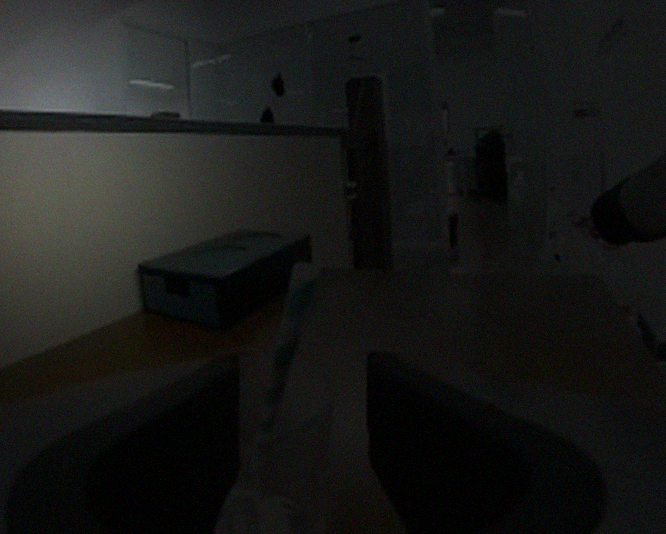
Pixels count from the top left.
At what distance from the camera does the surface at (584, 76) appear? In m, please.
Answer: 2.26 meters
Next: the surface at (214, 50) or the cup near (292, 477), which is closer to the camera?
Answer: the cup near (292, 477)
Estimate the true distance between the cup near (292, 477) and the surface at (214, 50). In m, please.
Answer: 4.67 meters
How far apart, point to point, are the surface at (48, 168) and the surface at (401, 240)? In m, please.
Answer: 3.55 meters
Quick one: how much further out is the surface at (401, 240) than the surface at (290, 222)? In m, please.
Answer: 2.90 meters
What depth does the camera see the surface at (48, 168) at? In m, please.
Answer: 0.39 meters
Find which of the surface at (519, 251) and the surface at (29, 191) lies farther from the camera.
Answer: the surface at (519, 251)
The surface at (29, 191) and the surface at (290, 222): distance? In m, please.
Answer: 0.58 meters
